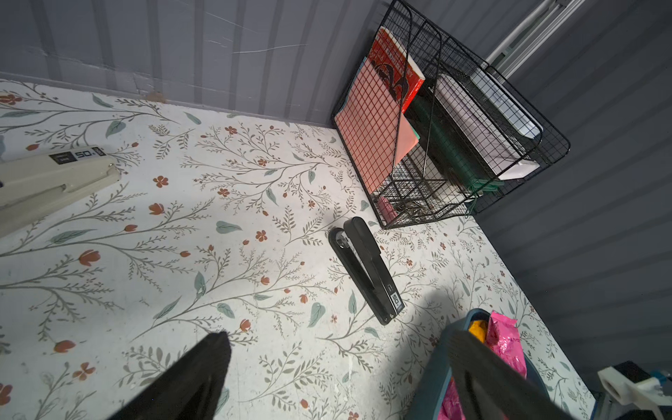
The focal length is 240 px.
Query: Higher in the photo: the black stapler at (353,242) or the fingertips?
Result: The black stapler at (353,242)
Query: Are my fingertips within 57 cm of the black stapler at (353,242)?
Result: Yep
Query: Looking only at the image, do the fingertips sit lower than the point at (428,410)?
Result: Nope
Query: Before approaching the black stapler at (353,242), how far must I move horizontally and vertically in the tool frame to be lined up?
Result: 2.7 cm to the right / 11.2 cm down
